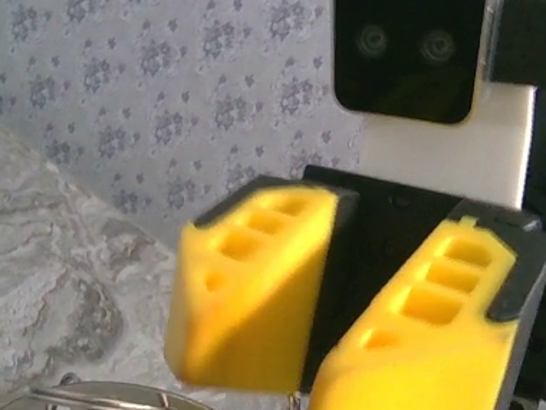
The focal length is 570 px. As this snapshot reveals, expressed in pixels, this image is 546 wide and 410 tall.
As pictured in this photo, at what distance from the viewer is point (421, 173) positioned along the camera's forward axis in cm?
16.1

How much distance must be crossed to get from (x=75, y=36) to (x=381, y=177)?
26.70 inches

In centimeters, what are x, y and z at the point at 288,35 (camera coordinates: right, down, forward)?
(1.8, -19.7, 67.6)

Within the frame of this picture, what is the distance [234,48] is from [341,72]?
1.831ft

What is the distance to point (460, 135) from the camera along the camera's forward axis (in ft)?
0.504

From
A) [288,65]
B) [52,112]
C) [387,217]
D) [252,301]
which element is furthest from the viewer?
[52,112]

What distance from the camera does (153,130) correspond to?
29.59 inches

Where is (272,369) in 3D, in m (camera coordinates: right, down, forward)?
(0.000, 0.041, 0.137)

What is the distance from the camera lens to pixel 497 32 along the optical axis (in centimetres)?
14.2

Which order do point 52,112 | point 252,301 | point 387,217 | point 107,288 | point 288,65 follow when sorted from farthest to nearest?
point 52,112, point 288,65, point 107,288, point 387,217, point 252,301

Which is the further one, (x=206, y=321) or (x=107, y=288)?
(x=107, y=288)

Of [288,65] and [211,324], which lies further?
[288,65]

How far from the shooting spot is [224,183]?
0.744 metres

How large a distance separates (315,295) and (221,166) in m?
0.600

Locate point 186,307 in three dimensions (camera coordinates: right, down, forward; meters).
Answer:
(-0.017, 0.020, 0.108)

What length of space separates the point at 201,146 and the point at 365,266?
59.3cm

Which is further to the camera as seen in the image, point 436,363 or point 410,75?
point 410,75

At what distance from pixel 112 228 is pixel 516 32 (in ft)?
1.910

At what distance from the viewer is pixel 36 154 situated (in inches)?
27.53

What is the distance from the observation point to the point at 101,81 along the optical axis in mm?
752

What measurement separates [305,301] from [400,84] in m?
0.065

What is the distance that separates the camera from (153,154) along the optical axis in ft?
2.493

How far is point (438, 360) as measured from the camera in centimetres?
9.2
